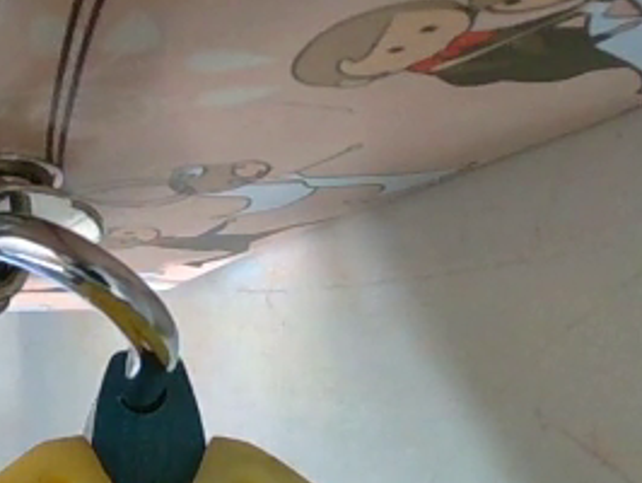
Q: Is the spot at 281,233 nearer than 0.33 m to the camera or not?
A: yes
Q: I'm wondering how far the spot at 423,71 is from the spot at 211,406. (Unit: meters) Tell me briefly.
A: It's about 0.106 m.
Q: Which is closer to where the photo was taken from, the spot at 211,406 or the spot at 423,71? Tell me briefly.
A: the spot at 423,71
